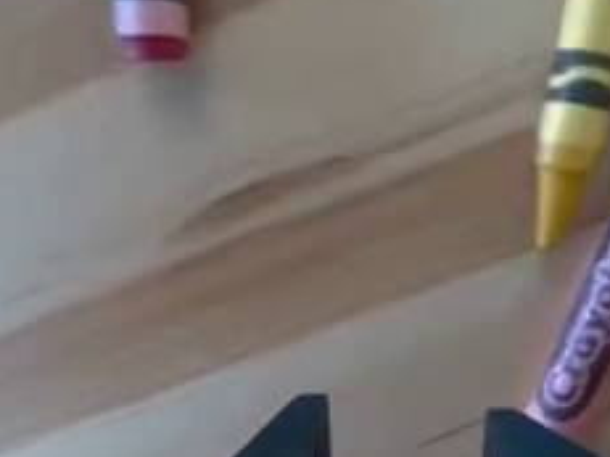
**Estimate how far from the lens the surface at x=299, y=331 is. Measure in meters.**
0.119 m

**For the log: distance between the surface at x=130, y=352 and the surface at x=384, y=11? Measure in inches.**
2.3 in

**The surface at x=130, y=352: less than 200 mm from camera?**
yep

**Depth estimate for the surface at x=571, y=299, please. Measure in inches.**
4.5 in

